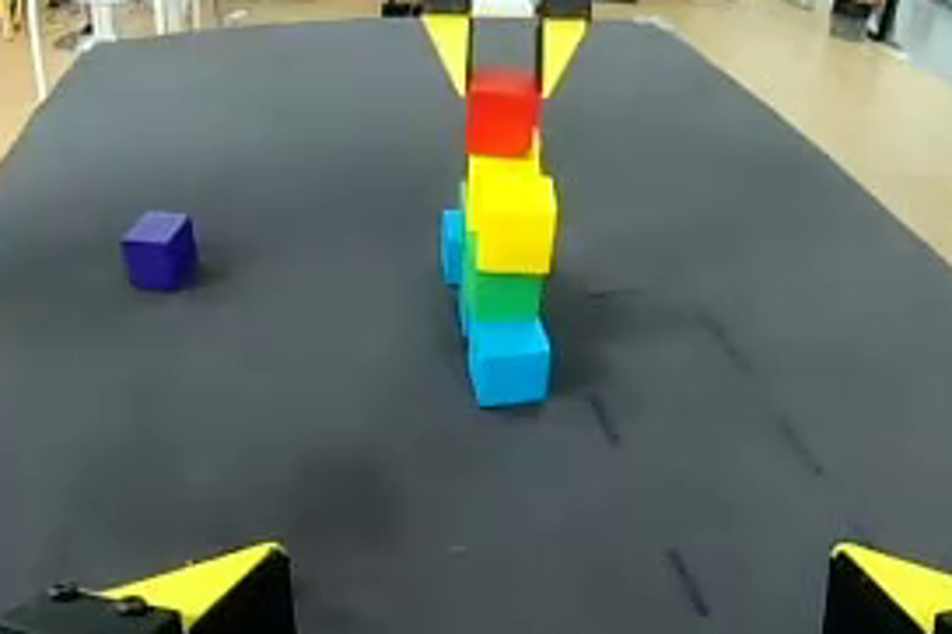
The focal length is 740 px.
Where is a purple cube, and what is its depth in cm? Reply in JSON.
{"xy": [162, 243], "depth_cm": 33.7}
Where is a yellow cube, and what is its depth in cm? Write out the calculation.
Location: (512, 201)
Edges: (511, 162), (511, 274)
Apparent size = 274 - 162 = 112 px
Actual size: about 4.8 cm
Depth = focal length * actual size / apparent size = 740 * 4.8 / 112 = 31.7 cm
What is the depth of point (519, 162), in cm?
31.9
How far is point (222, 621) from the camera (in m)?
0.079
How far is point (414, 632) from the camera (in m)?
0.228
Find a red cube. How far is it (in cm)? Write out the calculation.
Location: (505, 96)
Edges: (502, 68), (502, 155)
Apparent size = 155 - 68 = 87 px
Actual size: about 3.8 cm
Depth = focal length * actual size / apparent size = 740 * 3.8 / 87 = 32.3 cm
